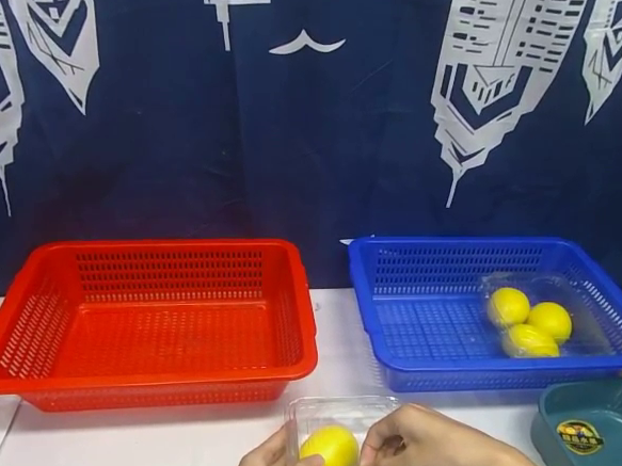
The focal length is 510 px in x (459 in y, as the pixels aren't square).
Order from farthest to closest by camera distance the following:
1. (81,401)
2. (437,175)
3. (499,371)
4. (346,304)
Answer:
(346,304), (437,175), (499,371), (81,401)

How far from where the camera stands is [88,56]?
1.697 feet

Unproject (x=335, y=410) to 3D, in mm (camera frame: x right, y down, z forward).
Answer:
(26, 206, 512)

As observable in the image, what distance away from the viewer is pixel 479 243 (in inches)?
29.29

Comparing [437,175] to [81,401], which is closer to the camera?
[81,401]

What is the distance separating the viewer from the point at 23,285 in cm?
59.5

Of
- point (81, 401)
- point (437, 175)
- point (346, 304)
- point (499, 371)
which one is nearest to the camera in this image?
point (81, 401)

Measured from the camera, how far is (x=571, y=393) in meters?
0.591

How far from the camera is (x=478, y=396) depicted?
622mm

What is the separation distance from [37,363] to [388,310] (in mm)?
465

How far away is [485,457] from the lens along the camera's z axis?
38.1cm

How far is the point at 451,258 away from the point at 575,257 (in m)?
0.176

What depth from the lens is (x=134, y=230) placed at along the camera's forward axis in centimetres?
68.5

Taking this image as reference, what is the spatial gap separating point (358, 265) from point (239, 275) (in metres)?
0.179

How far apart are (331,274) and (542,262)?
0.315 metres

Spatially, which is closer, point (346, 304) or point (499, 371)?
point (499, 371)

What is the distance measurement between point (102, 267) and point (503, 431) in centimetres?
56.7

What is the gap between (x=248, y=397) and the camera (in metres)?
0.568

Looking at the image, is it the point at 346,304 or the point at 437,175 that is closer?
the point at 437,175

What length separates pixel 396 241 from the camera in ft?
2.403

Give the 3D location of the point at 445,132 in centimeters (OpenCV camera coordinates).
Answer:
(16.5, -13.4, 64.2)

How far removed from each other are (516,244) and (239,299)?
0.416 metres

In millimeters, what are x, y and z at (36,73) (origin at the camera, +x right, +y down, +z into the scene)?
(-274, -175, 531)
